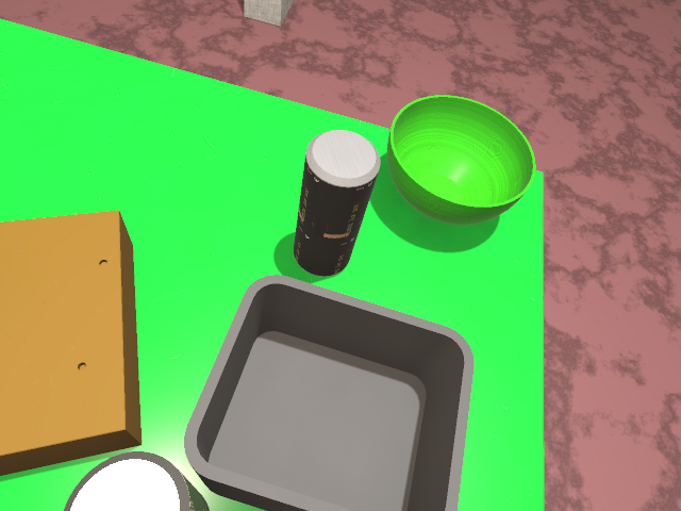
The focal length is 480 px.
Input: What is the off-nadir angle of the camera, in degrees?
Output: 33 deg
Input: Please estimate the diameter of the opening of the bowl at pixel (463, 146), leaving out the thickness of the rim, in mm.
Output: 134 millimetres
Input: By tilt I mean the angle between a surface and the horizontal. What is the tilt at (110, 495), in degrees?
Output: 0 deg
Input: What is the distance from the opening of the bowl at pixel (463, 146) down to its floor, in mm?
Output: 69 millimetres
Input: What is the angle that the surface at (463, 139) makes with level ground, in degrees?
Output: 57 deg
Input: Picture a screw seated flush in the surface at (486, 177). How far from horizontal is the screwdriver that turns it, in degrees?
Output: 44 deg
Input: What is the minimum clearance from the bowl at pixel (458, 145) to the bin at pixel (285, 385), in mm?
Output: 126 millimetres
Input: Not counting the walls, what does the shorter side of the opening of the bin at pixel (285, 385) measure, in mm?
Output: 118 millimetres
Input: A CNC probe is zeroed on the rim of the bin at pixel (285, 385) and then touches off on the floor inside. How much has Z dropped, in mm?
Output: 83 millimetres
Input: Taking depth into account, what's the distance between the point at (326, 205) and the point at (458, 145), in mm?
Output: 232 millimetres
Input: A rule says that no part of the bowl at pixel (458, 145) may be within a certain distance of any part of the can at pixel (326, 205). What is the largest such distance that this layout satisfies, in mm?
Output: 52 millimetres
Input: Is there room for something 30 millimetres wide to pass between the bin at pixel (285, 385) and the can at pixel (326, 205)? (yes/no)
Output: yes
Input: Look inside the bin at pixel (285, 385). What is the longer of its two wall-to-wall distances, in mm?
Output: 145 millimetres
